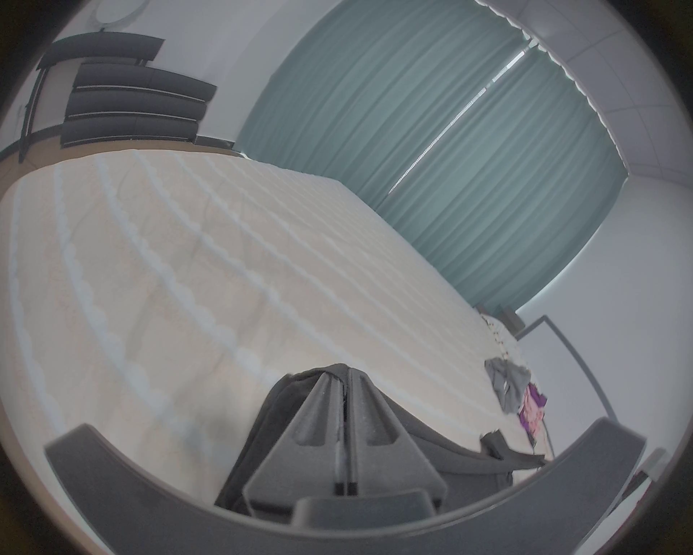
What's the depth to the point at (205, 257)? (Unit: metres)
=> 0.18
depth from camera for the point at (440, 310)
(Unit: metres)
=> 0.63
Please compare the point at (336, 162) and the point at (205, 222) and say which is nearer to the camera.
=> point at (205, 222)
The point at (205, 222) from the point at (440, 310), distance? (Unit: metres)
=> 0.71
